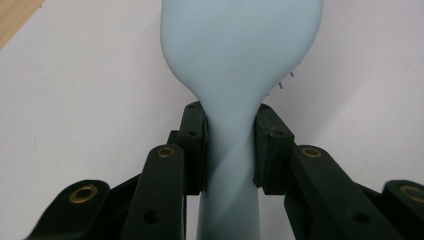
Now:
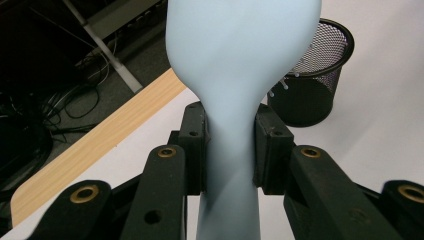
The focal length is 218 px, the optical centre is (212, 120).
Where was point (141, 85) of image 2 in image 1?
out of view
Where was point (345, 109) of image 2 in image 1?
out of view
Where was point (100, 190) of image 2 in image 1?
on the gripper
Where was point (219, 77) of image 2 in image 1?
moved
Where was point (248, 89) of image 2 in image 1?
moved
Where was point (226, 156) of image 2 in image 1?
moved
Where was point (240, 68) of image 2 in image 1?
moved
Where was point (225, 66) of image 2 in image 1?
moved
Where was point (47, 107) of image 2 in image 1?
out of view
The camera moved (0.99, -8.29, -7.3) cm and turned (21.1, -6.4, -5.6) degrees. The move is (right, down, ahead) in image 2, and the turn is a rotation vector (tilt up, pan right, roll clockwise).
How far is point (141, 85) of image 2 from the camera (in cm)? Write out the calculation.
Match in image 1: out of view, so can't triangulate
Depth ≈ 144.3 cm
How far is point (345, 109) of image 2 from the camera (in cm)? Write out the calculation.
Match in image 1: out of view, so can't triangulate
Depth ≈ 27.5 cm
